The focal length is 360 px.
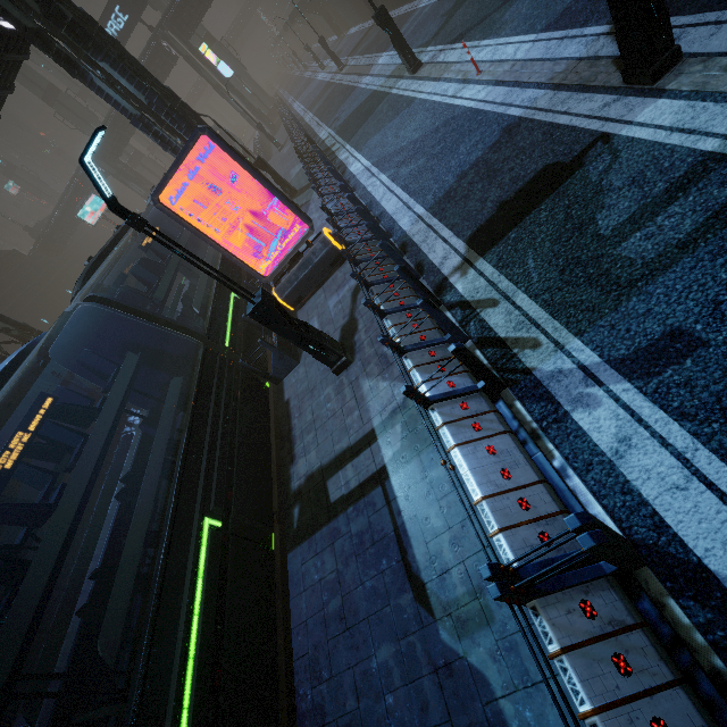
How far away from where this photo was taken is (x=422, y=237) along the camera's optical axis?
28.6 feet

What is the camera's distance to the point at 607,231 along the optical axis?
530cm

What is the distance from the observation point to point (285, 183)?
19.1m

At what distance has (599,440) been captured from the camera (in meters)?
4.10

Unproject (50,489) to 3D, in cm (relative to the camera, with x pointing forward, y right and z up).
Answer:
(641, -552, -221)

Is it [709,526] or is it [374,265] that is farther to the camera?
[374,265]

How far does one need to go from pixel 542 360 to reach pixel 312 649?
538 cm

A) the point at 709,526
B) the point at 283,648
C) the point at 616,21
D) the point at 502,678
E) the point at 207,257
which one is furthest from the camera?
the point at 207,257

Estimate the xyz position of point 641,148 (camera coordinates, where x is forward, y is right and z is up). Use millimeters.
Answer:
(5578, 4262, 3303)

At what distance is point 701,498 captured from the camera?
130 inches

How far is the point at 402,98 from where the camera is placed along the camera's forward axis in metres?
14.8

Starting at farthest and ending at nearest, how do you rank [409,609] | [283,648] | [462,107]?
[462,107] > [283,648] > [409,609]

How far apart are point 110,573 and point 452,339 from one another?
720 cm

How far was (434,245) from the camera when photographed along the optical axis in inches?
323

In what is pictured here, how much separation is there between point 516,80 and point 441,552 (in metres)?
10.9

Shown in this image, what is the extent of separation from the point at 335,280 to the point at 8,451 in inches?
320

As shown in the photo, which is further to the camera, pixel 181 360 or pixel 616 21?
pixel 181 360

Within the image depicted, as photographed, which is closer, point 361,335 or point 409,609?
point 409,609

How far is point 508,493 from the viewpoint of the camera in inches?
156

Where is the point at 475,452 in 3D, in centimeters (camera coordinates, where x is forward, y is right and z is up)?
(439, 135, -108)

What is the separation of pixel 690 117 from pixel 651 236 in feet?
6.98

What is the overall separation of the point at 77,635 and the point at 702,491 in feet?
29.5

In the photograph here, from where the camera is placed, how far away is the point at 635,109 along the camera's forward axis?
19.7ft
